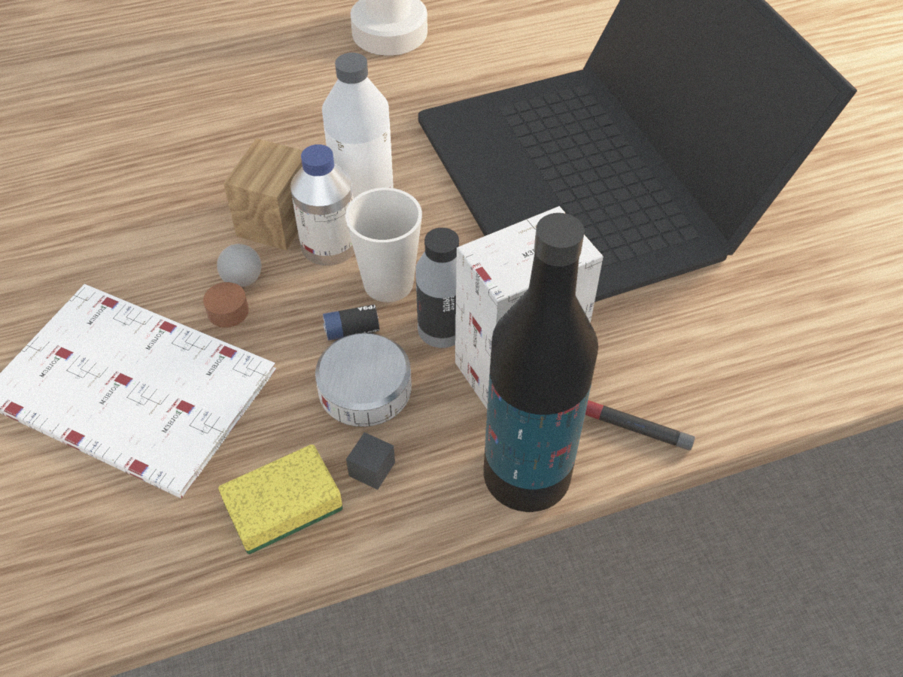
What is the longest dimension of the block @ (x=264, y=194)? Round it. Spell it out.
=> ten centimetres
What is the longest dimension of the sponge @ (x=281, y=499)? Round it. Spell it out.
=> nine centimetres
With the gripper opened to 10 centimetres, will the block @ (x=264, y=194) fit between the fingers?
=> yes
Would a 4 centimetres slot accommodate the sponge @ (x=281, y=499) widthwise?
=> no
